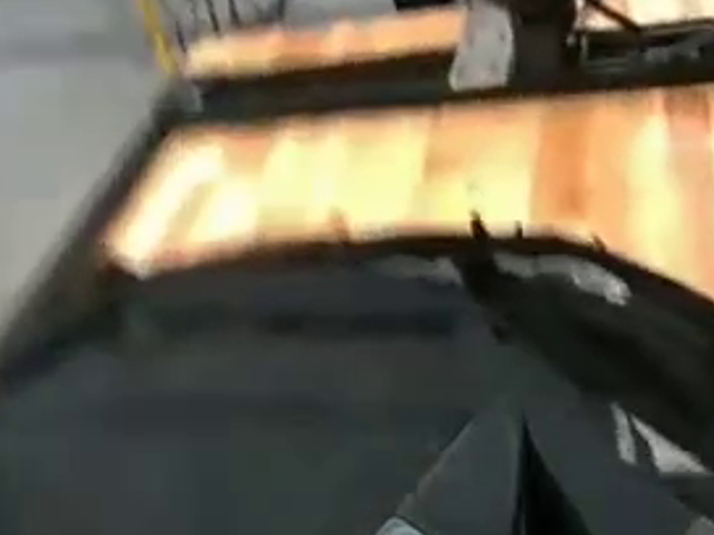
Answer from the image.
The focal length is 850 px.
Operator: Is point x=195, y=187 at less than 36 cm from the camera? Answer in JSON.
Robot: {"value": false}
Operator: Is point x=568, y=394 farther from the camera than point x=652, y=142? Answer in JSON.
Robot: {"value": false}
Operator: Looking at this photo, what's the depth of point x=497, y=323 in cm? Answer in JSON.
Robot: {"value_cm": 41.3}
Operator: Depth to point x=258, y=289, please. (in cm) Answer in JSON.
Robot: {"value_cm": 47.8}
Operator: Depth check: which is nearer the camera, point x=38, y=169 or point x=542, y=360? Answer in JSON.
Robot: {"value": "point x=542, y=360"}
